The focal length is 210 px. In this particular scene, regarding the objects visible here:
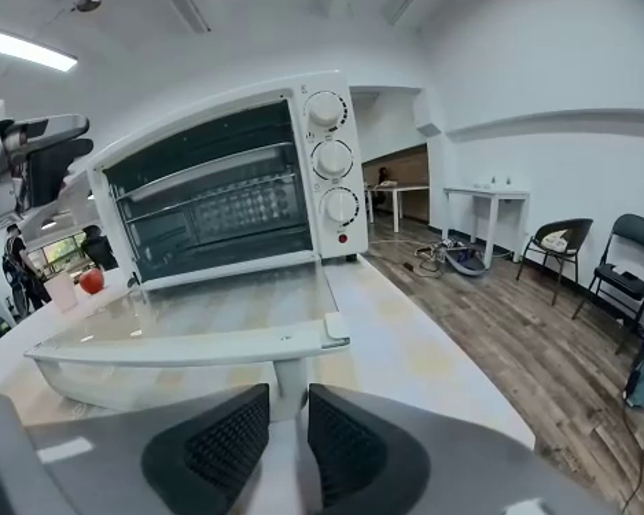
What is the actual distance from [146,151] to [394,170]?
4956 mm

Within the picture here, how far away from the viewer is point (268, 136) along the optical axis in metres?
0.279

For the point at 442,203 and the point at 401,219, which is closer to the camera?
the point at 442,203

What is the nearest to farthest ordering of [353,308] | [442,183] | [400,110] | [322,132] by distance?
[353,308] < [322,132] < [442,183] < [400,110]

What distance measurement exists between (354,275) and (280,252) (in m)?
0.113

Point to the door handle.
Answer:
[187, 345]

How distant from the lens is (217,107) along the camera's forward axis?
0.743ft

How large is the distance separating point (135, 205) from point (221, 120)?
0.205m

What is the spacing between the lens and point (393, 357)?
14.6cm

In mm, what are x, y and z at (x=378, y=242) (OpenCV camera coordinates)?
(848, -234, 3120)

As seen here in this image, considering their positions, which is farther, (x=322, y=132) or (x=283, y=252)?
(x=283, y=252)

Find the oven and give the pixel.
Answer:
(228, 199)

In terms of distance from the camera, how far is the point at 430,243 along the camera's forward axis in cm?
277.3

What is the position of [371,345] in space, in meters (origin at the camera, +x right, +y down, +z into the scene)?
(0.042, 0.072, 0.161)

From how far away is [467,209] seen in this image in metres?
2.686

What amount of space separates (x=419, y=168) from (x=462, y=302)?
3019 mm

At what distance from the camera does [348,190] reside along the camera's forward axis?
0.284 meters

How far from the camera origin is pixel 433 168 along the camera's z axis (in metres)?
3.031

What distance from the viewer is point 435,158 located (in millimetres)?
2905
